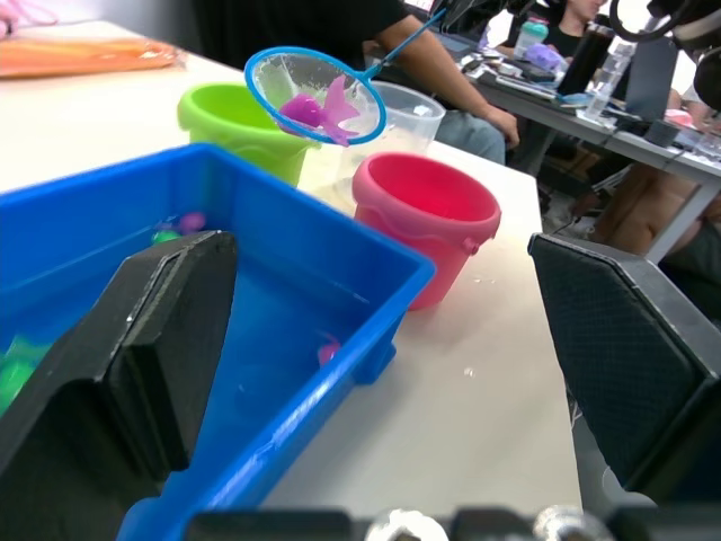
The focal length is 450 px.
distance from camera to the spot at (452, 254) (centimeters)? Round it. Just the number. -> 30
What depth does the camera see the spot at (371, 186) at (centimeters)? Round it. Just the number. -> 30
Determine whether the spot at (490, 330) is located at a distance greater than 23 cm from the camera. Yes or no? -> yes
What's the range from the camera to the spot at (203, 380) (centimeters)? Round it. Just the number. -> 7
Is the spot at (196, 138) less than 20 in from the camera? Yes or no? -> yes
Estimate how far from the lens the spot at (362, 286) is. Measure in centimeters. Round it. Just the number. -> 28
